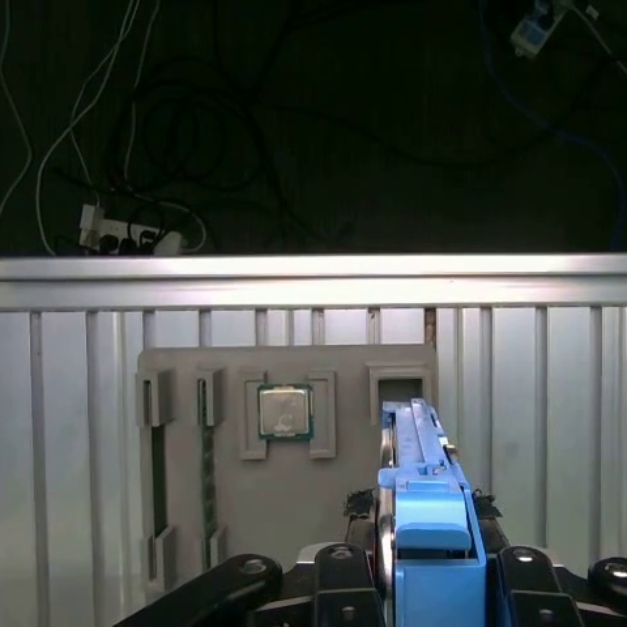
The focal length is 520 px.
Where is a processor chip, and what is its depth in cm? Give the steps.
Position in the image: (285, 410)
Opposite edges: (285, 384), (285, 438)
Apparent size = 438 - 384 = 54 px
Real size ~ 3.6 cm
Distance = focal length * real size / apparent size = 520 * 3.6 / 54 = 34.7 cm
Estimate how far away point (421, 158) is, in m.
1.192
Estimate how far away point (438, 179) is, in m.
1.196
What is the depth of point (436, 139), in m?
1.191
